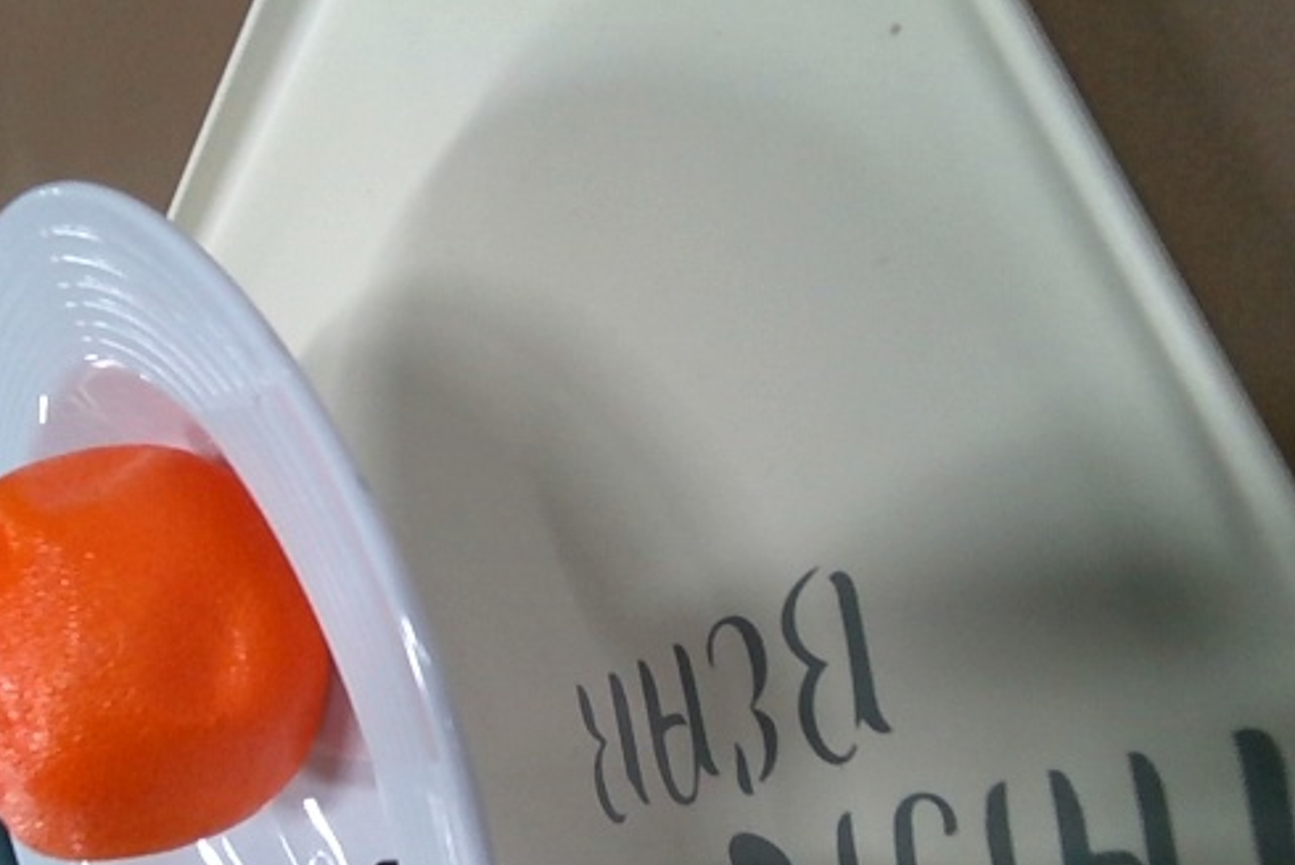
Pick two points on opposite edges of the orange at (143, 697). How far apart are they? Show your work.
Real size ≈ 6.7 cm
Edge pixels: (58, 458), (194, 839)
Size in the image = √((194 - 58)² + (839 - 458)²) = 405 px
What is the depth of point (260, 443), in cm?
13.3
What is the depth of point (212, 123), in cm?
28.2
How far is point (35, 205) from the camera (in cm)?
16.0
